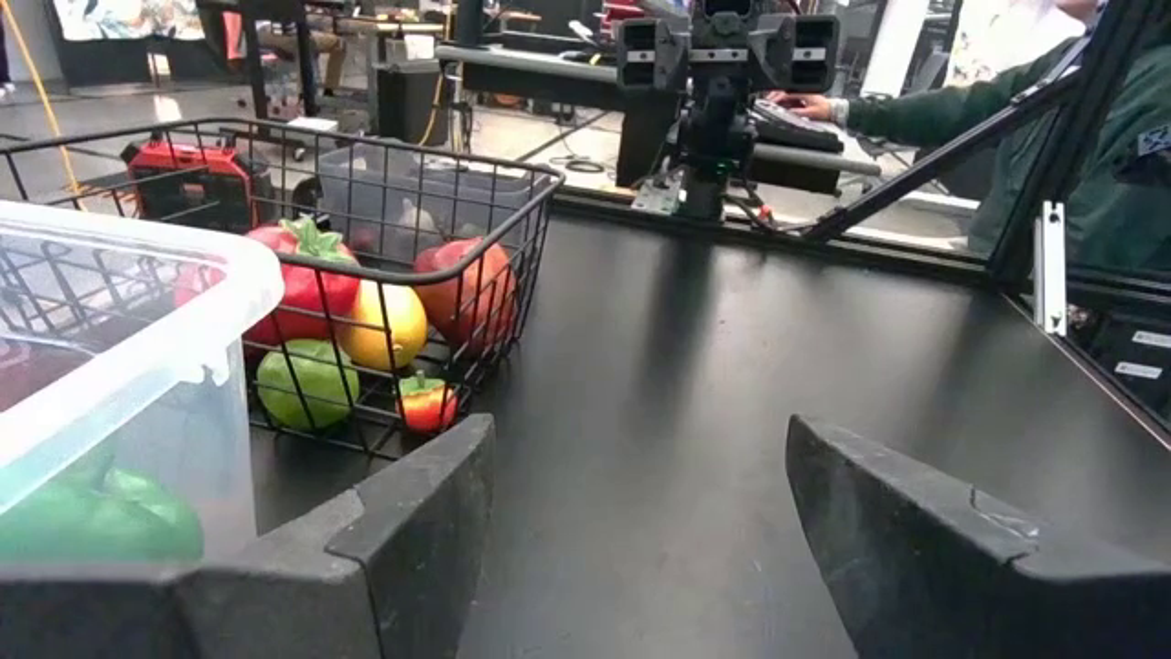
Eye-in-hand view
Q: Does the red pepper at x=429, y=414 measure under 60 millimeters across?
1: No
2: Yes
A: 2
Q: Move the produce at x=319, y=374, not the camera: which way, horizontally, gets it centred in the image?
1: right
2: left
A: 1
